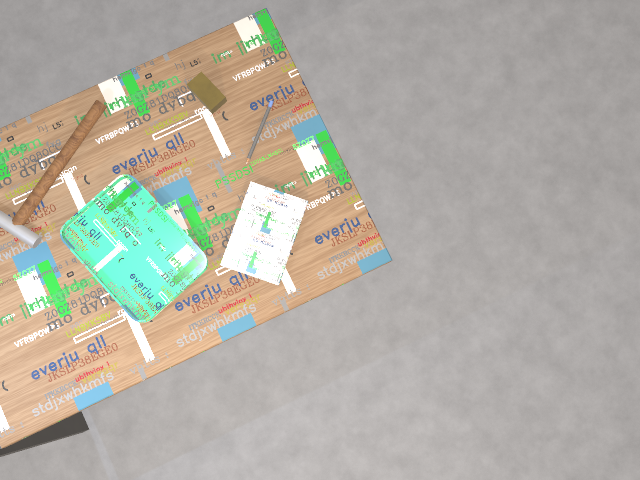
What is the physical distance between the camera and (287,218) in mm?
1666

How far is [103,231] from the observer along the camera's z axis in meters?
1.668

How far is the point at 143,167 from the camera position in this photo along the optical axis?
1.691 m

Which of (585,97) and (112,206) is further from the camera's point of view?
(585,97)

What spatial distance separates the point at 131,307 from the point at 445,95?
3.897 feet

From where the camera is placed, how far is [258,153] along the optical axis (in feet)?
5.567

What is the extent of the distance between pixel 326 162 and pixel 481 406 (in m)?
0.948

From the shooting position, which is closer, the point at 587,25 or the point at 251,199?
the point at 251,199

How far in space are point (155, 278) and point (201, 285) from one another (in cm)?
9.1

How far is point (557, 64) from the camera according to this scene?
2.430 meters

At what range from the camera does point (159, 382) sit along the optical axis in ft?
7.511

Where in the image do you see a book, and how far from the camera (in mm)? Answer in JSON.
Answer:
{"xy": [264, 233], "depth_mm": 1662}

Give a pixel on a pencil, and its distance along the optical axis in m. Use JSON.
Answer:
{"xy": [259, 131], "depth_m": 1.696}

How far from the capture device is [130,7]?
8.018ft

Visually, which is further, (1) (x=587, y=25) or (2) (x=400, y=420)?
(1) (x=587, y=25)

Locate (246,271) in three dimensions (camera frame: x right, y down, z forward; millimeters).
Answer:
(-144, 62, 1650)

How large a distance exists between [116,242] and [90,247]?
0.170ft

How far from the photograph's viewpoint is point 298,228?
5.461 ft

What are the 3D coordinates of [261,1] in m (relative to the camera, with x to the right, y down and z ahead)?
(-0.170, -0.691, 2.450)
